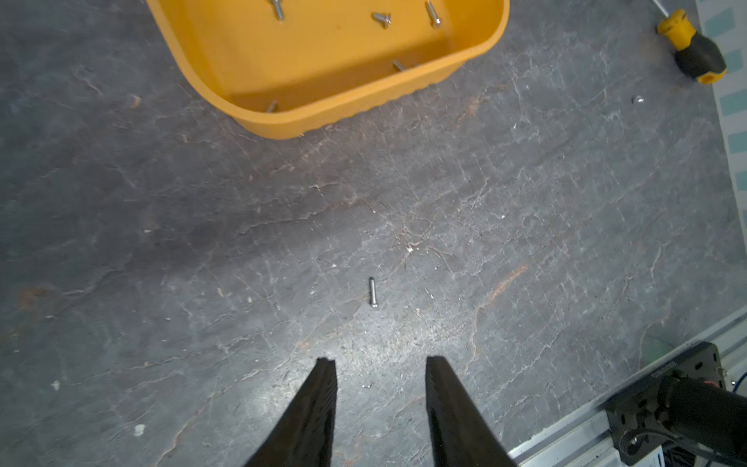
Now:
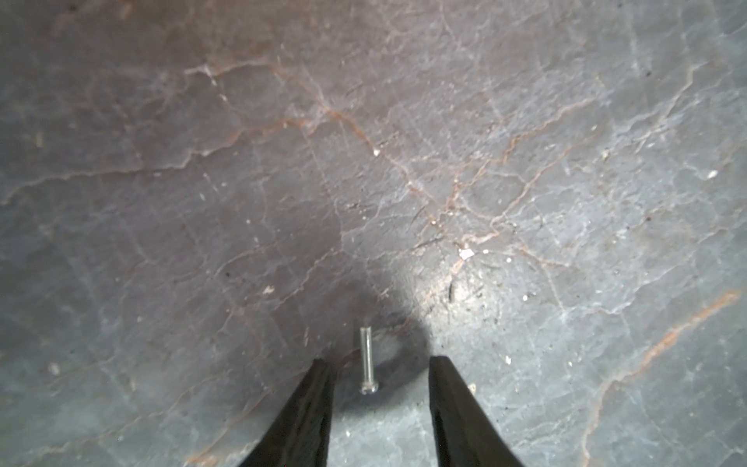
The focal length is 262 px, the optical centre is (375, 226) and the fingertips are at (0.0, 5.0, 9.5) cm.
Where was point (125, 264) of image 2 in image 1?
[282, 255]
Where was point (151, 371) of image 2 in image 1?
[286, 300]
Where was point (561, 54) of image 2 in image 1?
[437, 176]
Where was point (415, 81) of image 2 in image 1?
[387, 187]
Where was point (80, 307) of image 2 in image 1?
[263, 273]
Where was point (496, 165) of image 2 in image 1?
[418, 215]
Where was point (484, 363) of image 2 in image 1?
[421, 298]
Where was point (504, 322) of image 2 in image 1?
[428, 279]
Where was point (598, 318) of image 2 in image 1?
[468, 277]
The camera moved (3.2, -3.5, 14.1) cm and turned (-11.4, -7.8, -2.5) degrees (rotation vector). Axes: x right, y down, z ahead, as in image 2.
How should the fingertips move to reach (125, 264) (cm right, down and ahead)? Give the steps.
Same point in image 1: (282, 255)
Lens distortion: small
Without the rotation = (282, 255) rotated by (11.4, 7.8, 2.5) degrees = (321, 199)
Shift in x = 321 − 125 = 196 px
Pixels from centre = 321 − 375 = -54 px
Depth = (focal length × move right − pixels from centre × move ahead) / shift = (262 × 3.2 − (-54) × 14.1) / 196 = (838.4 − (-761.4)) / 196 = 1599.8 / 196 = 8.2 cm
Right of the camera = (x − centre x) × depth / focal length = (125 − 375) × 8.2 / 262 = -7.8 cm
Down from the camera = (y − centre y) × depth / focal length = (264 − 226) × 8.2 / 262 = 1.2 cm
From the fingertips = (right, down, depth) − fingertips = (-7.8, 1.2, 8.2) − (0.0, 5.0, 9.5) = (-7.8, -3.8, -1.3) cm
Between the fingers? no
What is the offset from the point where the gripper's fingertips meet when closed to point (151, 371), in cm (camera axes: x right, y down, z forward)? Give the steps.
Same point in image 1: (286, 300)
Lens distortion: small
Without the rotation = (286, 300) rotated by (11.4, 7.8, 2.5) degrees = (325, 241)
Shift in x = 325 − 151 = 174 px
Pixels from centre = 325 − 375 = -50 px
Depth = (focal length × move right − pixels from centre × move ahead) / shift = (262 × 3.2 − (-50) × 14.1) / 174 = (838.4 − (-705)) / 174 = 1543.4 / 174 = 8.9 cm
Right of the camera ≈ -7.6 cm
Down from the camera ≈ 4.6 cm
From the fingertips = (right, down, depth) − fingertips = (-7.6, 4.6, 8.9) − (0.0, 5.0, 9.5) = (-7.6, -0.4, -0.6) cm
Between the fingers? no
